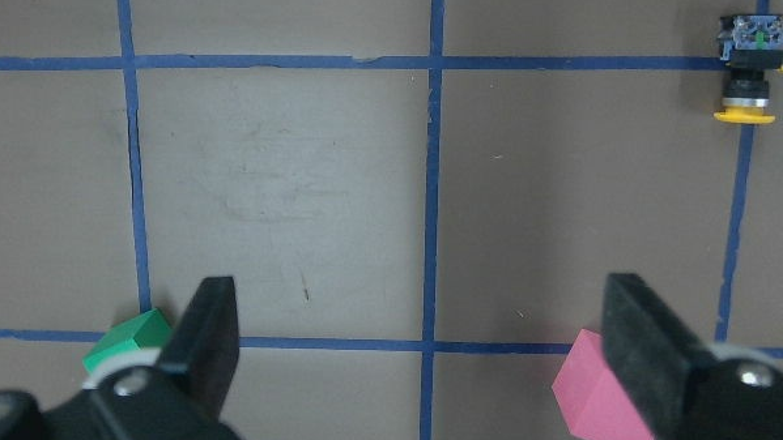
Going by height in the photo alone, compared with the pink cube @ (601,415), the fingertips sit higher.
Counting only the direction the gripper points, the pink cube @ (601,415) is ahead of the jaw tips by 24.9cm.
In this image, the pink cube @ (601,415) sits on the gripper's right.
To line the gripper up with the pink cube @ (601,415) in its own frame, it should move 14.8cm right and 21.9cm down.
